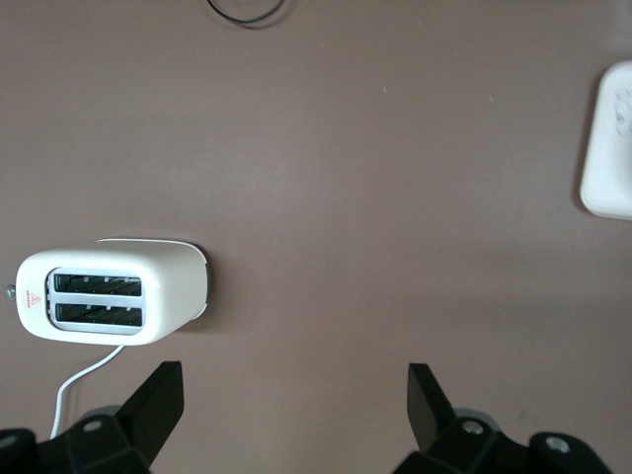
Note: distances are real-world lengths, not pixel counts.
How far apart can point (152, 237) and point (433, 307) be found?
489mm

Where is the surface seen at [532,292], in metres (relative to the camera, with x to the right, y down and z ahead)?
(0.339, 0.082, 0.603)

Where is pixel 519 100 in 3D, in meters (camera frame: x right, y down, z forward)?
(0.307, -0.216, 0.580)

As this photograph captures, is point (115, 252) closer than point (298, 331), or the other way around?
point (115, 252)

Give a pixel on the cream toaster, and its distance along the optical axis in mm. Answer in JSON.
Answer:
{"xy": [110, 297], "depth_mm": 527}

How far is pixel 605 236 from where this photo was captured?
1.917 feet

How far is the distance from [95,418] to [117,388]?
0.687 metres

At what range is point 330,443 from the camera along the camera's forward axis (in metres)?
0.661

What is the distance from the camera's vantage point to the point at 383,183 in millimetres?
612

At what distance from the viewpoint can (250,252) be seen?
2.116 ft

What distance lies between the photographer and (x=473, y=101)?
0.587 meters

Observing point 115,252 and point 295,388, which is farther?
point 295,388

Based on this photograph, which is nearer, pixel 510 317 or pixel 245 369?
pixel 510 317

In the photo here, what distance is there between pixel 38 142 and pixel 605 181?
0.937 metres

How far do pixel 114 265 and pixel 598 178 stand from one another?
0.712 m

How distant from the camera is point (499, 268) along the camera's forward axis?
1.985 feet

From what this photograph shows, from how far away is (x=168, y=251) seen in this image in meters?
0.584

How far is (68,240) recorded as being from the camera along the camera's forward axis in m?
0.678
